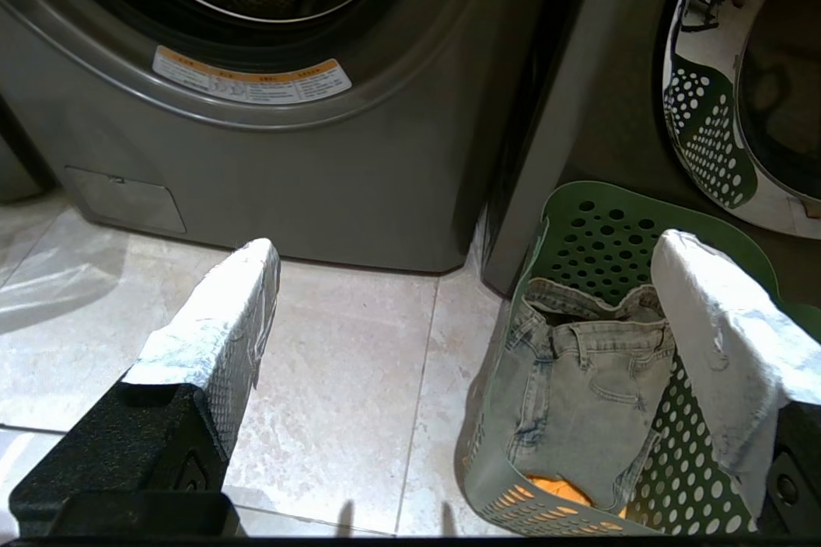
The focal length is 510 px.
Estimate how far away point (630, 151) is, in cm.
59.1
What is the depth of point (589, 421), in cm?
63.5
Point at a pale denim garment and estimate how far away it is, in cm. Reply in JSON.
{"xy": [601, 346], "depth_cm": 66.4}
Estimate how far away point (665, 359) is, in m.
0.69
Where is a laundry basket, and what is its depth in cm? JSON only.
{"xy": [605, 223], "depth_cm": 67.0}
